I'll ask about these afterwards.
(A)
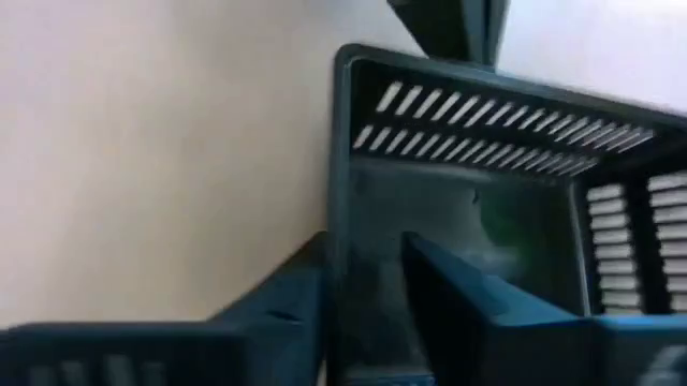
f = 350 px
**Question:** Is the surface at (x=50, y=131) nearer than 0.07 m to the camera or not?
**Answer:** No.

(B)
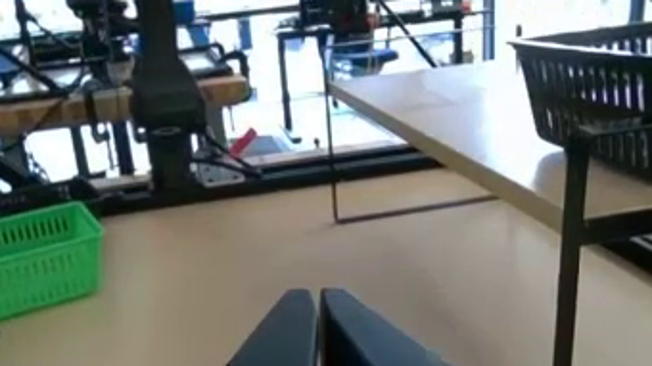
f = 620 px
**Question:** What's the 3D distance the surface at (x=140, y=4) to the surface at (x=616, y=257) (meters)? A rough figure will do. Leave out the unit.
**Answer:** 0.50

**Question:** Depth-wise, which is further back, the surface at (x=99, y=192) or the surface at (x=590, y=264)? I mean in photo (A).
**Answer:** surface at (x=590, y=264)

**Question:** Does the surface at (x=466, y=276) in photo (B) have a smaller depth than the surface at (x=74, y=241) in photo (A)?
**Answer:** No.

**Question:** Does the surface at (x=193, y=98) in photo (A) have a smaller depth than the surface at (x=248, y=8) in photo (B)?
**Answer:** Yes.

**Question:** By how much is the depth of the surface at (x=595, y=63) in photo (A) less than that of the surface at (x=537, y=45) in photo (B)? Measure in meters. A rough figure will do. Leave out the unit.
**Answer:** 0.11

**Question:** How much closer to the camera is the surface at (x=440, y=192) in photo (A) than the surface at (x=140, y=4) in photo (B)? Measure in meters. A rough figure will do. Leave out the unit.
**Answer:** 0.50

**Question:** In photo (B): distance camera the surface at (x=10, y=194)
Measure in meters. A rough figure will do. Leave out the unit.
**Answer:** 0.64

